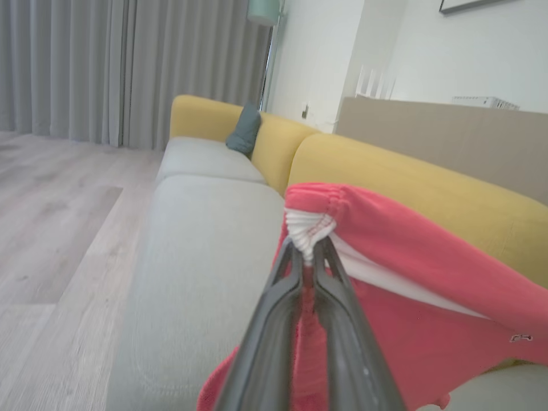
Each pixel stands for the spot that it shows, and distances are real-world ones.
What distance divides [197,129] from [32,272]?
170.0 centimetres

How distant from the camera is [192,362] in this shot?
1.411 feet

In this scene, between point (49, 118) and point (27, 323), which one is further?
point (49, 118)

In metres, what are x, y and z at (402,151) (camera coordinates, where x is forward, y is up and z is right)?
(1.150, 0.233, 0.549)

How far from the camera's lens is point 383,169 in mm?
823

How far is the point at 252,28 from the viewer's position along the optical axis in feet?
10.374

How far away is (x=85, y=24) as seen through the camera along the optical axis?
2.775 metres

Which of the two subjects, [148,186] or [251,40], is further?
[251,40]

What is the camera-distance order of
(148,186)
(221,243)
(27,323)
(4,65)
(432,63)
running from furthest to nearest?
(4,65)
(148,186)
(432,63)
(27,323)
(221,243)

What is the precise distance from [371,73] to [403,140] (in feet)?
2.211

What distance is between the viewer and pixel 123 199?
72.75 inches

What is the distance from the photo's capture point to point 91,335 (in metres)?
0.852

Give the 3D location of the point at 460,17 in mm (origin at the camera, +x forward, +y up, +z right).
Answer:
(1212, 882, 866)

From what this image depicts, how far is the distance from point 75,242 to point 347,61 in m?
1.683

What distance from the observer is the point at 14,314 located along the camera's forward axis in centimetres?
87.6

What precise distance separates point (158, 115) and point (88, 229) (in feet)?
6.974

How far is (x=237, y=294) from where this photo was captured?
1.860 feet

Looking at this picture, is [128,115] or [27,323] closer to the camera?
[27,323]

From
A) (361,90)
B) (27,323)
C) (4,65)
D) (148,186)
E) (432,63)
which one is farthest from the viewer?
(4,65)

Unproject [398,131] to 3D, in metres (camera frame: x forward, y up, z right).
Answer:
(1.182, 0.326, 0.547)

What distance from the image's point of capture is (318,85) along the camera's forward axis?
1.974m

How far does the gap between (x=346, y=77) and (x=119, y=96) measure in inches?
96.19

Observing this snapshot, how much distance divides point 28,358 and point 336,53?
1982 millimetres
